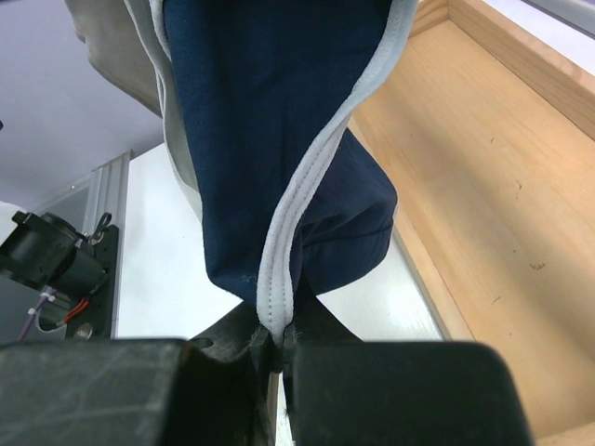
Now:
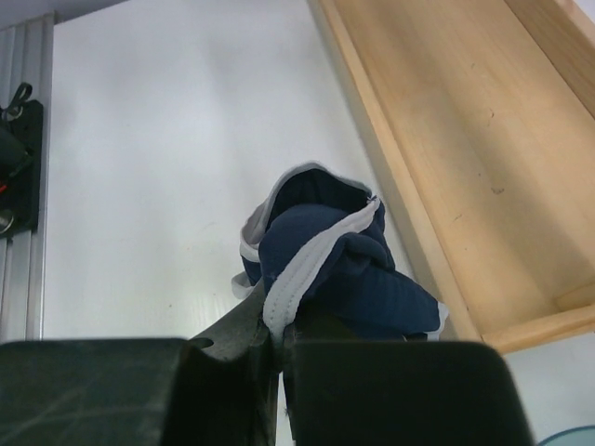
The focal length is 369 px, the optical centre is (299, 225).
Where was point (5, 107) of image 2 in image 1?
[91, 234]
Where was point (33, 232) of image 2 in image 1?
[108, 342]
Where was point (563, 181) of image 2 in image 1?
out of view
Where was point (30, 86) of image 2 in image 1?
[110, 214]
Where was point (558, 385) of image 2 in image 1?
out of view
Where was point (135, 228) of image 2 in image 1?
[189, 333]
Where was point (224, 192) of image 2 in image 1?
hidden
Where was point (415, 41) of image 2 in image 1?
[431, 126]
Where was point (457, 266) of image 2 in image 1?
[503, 354]
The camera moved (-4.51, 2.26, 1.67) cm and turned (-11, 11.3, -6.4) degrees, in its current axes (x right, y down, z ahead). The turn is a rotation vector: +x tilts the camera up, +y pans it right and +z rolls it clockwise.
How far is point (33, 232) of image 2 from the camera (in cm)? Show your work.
Match in image 1: (108, 342)
Lens distortion: small
Without the rotation = (108, 342) rotated by (11, -11.3, 6.4) degrees = (4, 250)
Shift in x = 4 - 33 = -29 px
Pixels from centre = 4 - 299 = -295 px
Depth = (focal length × move right - pixels from centre × move ahead) / shift = (369 × (-4.51) - (-295) × 1.67) / (-29) = (-1664.19 - (-492.65)) / (-29) = -1171.54 / (-29) = 40.4 cm
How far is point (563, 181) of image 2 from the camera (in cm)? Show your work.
Match in image 1: out of view, so can't triangulate
Depth ≈ 33.9 cm
